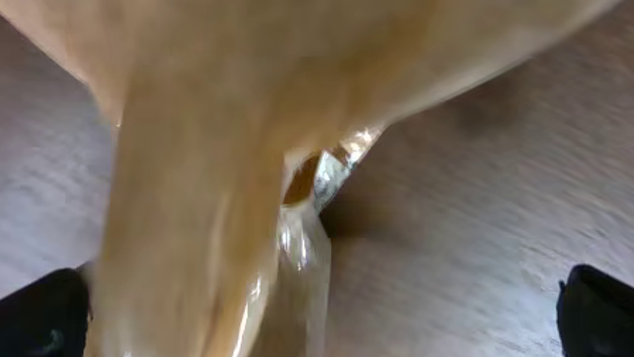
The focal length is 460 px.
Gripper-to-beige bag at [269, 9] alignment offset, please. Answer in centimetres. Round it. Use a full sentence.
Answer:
Pointing the fingers straight at the beige bag calls for a shift of 1 cm left and 5 cm up.
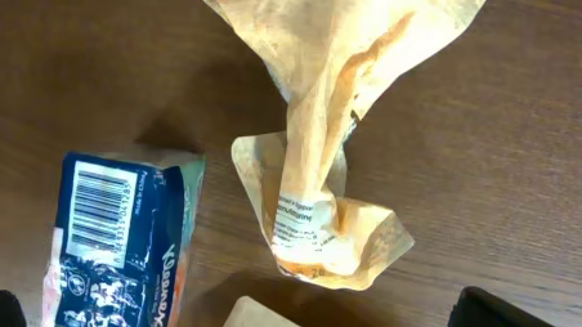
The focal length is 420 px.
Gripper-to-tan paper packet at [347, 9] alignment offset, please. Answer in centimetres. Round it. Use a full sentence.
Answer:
Pointing the fingers straight at the tan paper packet at [347, 9] calls for a shift of 4 cm right and 5 cm up.
